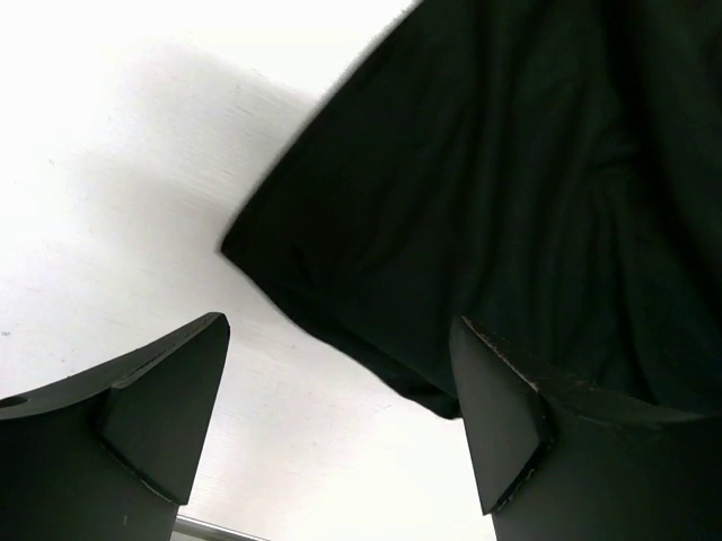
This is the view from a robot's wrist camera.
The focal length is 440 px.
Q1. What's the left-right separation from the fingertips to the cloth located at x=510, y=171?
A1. Around 8.9 cm to the right.

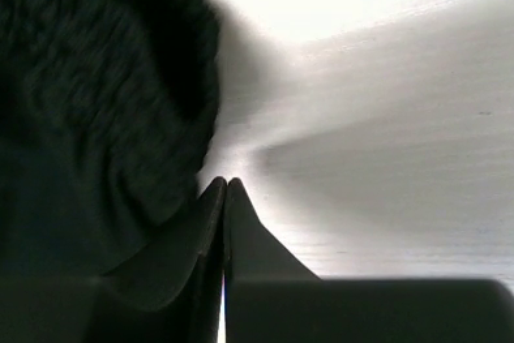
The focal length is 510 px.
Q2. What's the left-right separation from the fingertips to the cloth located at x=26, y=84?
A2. Around 6.1 cm to the left.

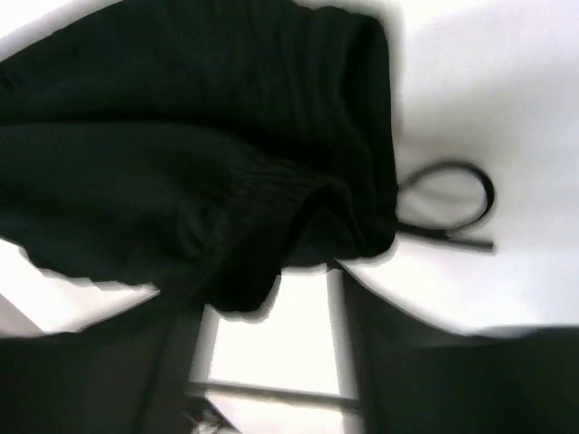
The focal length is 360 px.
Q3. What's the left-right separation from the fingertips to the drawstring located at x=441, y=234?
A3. Around 10.8 cm to the right.

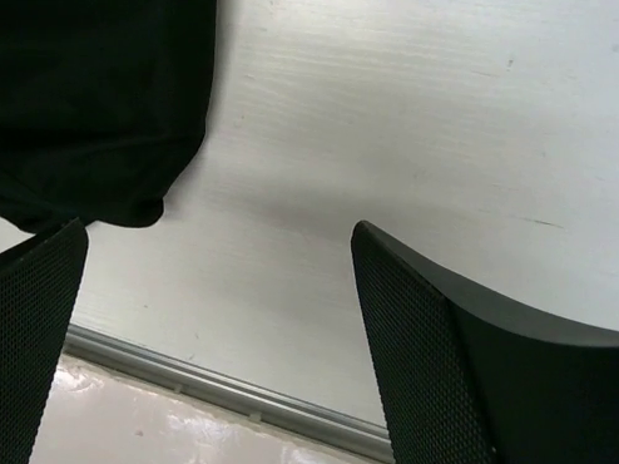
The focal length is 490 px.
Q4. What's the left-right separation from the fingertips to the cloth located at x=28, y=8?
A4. Around 10.3 cm to the left.

